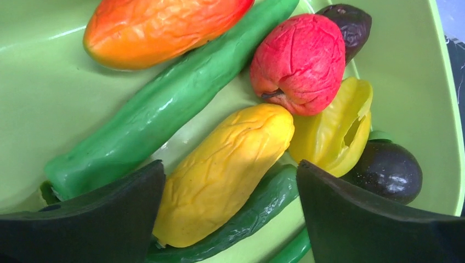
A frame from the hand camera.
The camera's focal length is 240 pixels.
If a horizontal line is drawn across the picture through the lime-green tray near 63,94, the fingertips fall below it.
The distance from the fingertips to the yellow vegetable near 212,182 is 0.8in.
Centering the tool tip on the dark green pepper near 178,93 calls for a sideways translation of 1.2in left.
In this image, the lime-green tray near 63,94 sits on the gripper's left.
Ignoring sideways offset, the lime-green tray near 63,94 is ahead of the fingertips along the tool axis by 1.2in.
